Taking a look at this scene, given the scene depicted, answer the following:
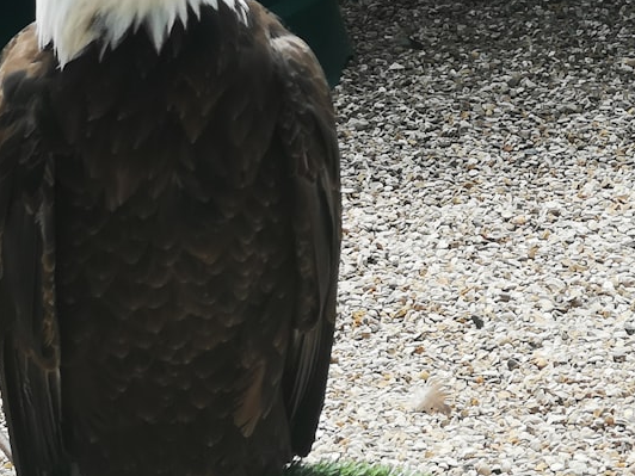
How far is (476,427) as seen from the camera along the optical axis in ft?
8.60

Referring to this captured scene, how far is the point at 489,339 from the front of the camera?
2.88 metres

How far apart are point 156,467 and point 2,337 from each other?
23 cm

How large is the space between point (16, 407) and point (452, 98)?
253cm

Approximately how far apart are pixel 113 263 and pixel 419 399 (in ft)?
4.47

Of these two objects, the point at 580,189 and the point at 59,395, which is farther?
the point at 580,189

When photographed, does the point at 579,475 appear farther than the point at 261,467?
Yes

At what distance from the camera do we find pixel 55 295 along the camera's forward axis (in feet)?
4.76

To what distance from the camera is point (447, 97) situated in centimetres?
393

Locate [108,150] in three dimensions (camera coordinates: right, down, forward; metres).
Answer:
(-0.20, -0.08, 1.36)

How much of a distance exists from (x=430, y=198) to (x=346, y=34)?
1065 mm

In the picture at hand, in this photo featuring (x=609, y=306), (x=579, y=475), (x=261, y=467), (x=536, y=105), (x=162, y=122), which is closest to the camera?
(x=162, y=122)

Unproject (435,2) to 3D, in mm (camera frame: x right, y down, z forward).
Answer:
(376, -755, 4591)

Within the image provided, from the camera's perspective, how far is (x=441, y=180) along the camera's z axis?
11.5ft

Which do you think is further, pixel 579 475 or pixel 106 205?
pixel 579 475

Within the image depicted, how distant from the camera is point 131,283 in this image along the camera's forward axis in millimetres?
1426

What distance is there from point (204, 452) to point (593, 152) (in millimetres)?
2201

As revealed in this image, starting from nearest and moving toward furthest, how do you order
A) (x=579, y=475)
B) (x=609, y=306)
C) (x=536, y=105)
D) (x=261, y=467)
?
(x=261, y=467)
(x=579, y=475)
(x=609, y=306)
(x=536, y=105)

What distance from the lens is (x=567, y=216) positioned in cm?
330

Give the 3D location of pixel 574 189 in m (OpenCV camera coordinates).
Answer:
(0.61, -0.12, 3.42)

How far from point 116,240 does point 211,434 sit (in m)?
0.29

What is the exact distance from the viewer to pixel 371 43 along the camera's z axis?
4329 mm

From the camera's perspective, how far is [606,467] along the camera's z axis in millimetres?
2496
